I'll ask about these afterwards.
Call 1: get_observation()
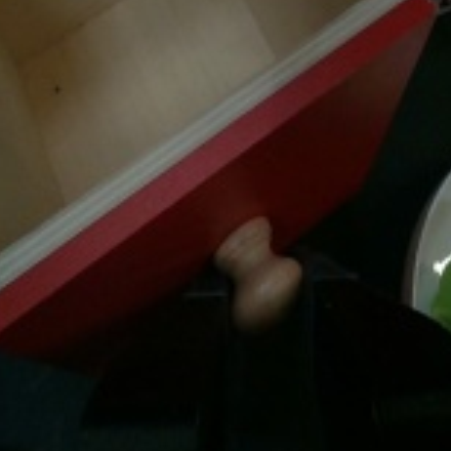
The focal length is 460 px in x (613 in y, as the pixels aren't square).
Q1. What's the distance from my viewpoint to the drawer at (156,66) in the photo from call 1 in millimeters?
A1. 201 millimetres

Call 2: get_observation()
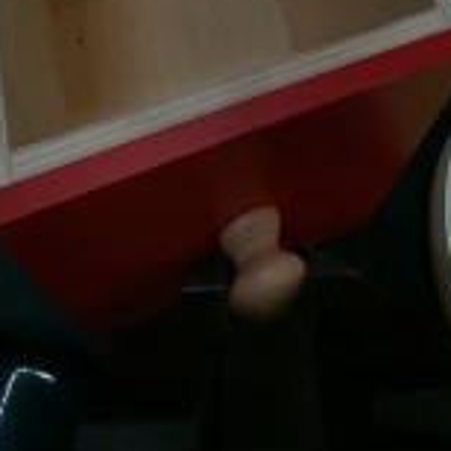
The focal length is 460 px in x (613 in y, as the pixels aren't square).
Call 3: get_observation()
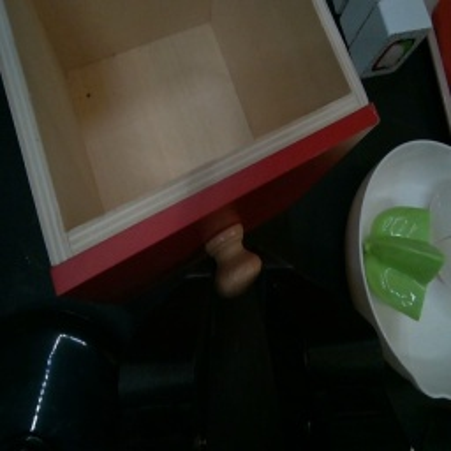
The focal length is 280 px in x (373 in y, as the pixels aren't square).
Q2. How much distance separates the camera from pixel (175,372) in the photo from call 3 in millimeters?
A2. 71 millimetres

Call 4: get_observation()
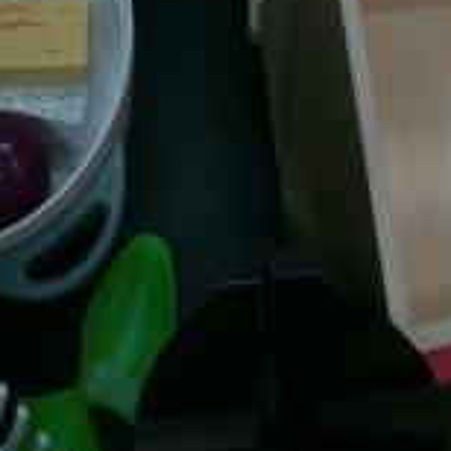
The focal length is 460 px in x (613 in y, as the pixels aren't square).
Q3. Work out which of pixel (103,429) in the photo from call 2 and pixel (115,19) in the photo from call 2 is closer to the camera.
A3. pixel (103,429) in the photo from call 2

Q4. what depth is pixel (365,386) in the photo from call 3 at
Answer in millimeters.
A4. 72 millimetres

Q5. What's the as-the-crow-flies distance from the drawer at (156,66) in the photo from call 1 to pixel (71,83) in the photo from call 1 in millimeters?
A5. 37 millimetres

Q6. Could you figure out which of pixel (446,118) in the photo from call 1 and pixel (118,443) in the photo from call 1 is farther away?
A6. pixel (446,118) in the photo from call 1

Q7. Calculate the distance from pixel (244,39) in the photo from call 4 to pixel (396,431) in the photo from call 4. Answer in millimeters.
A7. 167 millimetres

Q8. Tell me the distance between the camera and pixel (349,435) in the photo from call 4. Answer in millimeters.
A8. 72 millimetres

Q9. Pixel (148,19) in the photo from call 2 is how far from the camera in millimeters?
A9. 206 millimetres

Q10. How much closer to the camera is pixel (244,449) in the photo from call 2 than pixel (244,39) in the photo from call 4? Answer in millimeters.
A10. 29 millimetres

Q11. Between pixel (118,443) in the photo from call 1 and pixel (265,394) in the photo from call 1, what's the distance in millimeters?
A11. 120 millimetres

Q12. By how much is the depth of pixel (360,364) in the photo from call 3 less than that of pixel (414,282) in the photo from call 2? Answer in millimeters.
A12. 125 millimetres

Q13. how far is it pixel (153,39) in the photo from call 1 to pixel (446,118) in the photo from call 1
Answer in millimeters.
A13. 136 millimetres

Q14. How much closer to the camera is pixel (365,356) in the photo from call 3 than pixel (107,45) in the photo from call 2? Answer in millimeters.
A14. 130 millimetres

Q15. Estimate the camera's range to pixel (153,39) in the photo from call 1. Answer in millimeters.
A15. 203 millimetres

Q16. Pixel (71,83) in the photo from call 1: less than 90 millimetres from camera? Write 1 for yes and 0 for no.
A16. 0

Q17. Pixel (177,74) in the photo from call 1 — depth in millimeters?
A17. 200 millimetres

